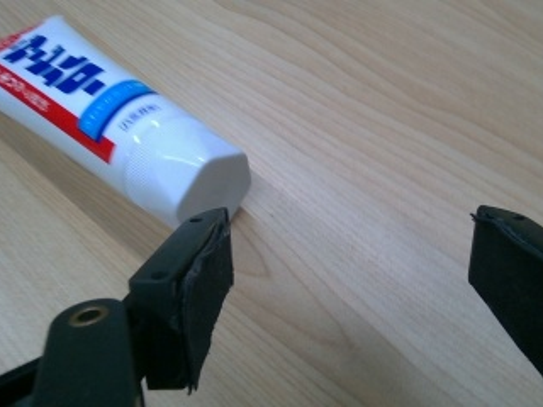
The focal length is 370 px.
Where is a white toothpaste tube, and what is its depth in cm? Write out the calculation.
Pixel: (39, 73)
Edge pixels: (80, 163), (136, 78)
Size in pixels = √((136 - 80)² + (163 - 78)²) = 102 px
True size ≈ 3.9 cm
Depth = focal length × true size / size in pixels = 370 × 3.9 / 102 = 14.1 cm
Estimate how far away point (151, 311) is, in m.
0.06
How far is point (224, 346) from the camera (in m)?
0.13
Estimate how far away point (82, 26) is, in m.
0.21
